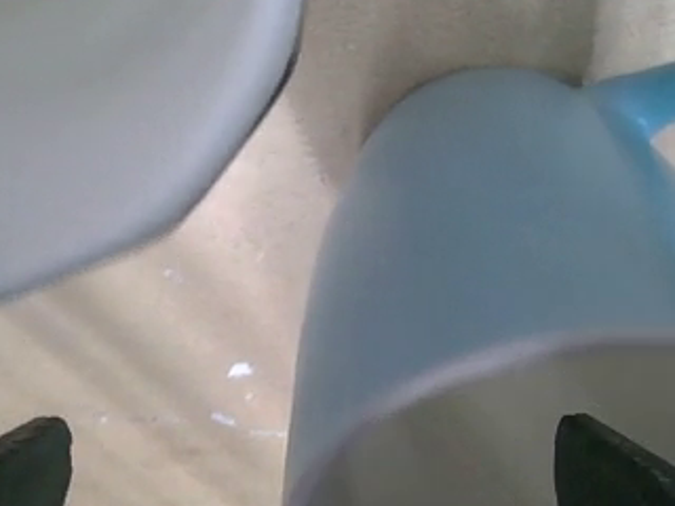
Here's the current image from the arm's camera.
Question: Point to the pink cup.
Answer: no pink cup visible

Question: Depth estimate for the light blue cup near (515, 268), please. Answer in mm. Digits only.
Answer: 107

